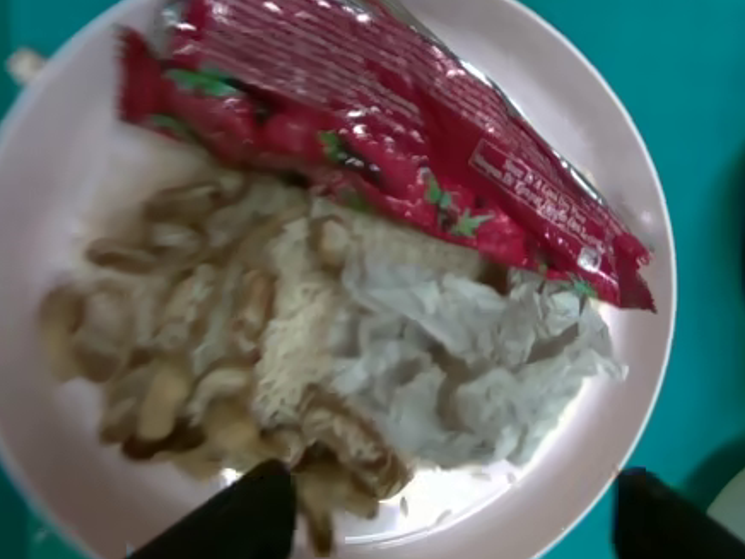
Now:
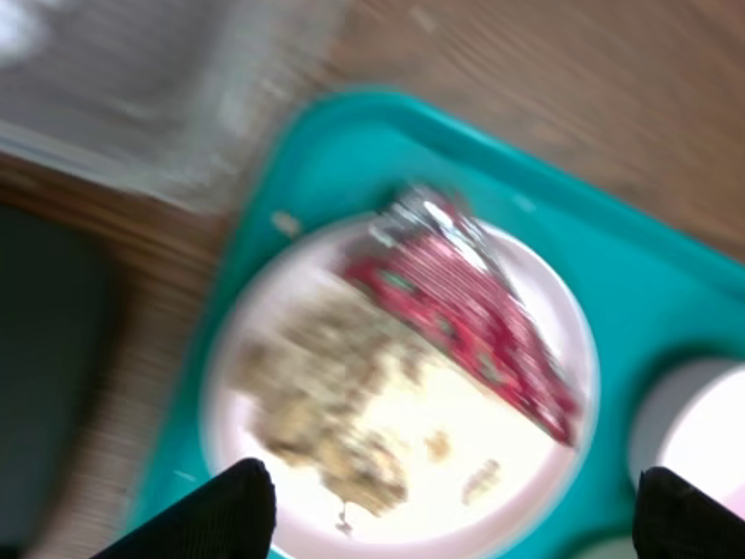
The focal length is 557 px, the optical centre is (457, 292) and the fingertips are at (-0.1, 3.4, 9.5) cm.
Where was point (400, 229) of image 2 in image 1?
out of view
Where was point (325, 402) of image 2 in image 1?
[200, 355]
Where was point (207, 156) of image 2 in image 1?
out of view
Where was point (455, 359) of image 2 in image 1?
[390, 217]
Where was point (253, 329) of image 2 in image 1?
[47, 266]
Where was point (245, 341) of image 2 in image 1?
[42, 291]
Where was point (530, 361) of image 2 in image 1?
[528, 174]
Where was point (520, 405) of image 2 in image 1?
[535, 264]
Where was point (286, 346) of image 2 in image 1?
[110, 280]
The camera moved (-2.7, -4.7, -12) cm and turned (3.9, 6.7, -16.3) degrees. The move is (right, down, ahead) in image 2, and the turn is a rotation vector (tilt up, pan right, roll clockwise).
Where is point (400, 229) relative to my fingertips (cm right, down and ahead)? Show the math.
Match in image 1: out of view, so can't triangulate
Depth ≈ 23.4 cm
Right of the camera = (x - centre x) · depth / focal length = (400 - 457) · 23.4 / 557 = -2.4 cm
Down from the camera = (y - centre y) · depth / focal length = (229 - 292) · 23.4 / 557 = -2.6 cm
From the fingertips = (right, down, depth) - fingertips = (-2.4, -2.6, 23.4) - (-0.1, 3.4, 9.5) = (-2.3, -6.0, 13.9) cm
Between the fingers? no
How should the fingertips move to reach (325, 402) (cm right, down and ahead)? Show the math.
Match in image 1: (200, 355)
Lens distortion: small
Corrected for the turn = (200, 355) rotated by (-3.9, -6.7, 16.3) degrees = (101, 309)
Disparity in x = 101 - 325 = -224 px
Pixels from centre = 101 - 457 = -356 px
Depth = (focal length · move right - pixels from centre · move ahead) / disparity = (557 · (-2.7) - (-356) · (-12)) / (-224) = (-1503.9 - 4272) / (-224) = -5775.9 / (-224) = 25.8 cm
Right of the camera = (x - centre x) · depth / focal length = (325 - 457) · 25.8 / 557 = -6.1 cm
Down from the camera = (y - centre y) · depth / focal length = (402 - 292) · 25.8 / 557 = 5.1 cm
From the fingertips = (right, down, depth) - fingertips = (-6.1, 5.1, 25.8) - (-0.1, 3.4, 9.5) = (-6.0, 1.7, 16.3) cm
Between the fingers? no
